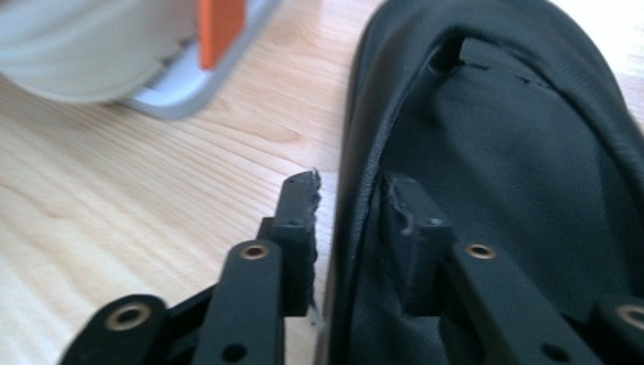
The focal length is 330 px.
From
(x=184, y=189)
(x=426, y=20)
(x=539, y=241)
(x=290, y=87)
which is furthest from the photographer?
(x=290, y=87)

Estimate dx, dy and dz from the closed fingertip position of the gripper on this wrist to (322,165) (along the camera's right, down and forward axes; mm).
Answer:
(-8, -15, 47)

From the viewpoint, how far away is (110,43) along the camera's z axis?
6.10 inches

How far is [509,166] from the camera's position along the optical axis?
0.139m

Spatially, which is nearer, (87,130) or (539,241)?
(539,241)

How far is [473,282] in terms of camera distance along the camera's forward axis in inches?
2.42

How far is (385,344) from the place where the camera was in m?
0.100

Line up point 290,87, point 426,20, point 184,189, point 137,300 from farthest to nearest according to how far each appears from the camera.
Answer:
point 290,87
point 184,189
point 426,20
point 137,300

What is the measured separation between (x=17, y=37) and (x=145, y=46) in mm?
48

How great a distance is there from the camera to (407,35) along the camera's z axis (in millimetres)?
138

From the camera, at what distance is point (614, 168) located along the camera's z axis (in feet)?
0.413

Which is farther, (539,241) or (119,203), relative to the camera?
(119,203)

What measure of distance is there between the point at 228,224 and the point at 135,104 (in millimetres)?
93

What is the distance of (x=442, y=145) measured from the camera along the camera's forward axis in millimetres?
155

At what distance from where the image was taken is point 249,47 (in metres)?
0.202

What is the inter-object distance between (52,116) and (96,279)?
0.116 meters

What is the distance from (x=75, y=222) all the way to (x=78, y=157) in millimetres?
41

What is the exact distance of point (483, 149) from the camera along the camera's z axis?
0.148m

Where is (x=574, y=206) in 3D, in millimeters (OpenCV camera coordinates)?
(93, 9, 121)

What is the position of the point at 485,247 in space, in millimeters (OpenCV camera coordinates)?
(36, 14, 72)

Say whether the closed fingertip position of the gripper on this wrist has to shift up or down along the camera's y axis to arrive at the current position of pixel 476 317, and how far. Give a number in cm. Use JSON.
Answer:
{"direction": "down", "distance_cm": 1.7}

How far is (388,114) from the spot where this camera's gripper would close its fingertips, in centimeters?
3.3

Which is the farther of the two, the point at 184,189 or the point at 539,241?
the point at 184,189

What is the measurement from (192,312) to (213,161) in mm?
113

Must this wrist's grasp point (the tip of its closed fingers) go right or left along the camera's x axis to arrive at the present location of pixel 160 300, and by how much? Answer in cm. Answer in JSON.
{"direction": "left", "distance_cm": 3.8}

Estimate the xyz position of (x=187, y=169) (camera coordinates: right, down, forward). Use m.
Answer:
(-0.068, -0.006, 0.168)

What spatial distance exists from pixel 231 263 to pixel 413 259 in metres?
0.041
